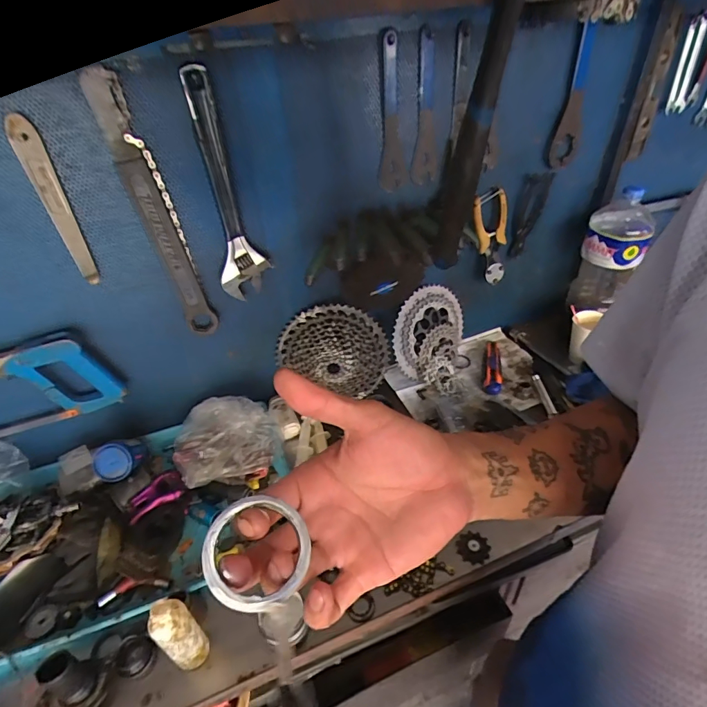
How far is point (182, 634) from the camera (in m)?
0.448
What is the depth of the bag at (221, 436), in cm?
68.3
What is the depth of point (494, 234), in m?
0.757
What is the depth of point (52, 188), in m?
0.490
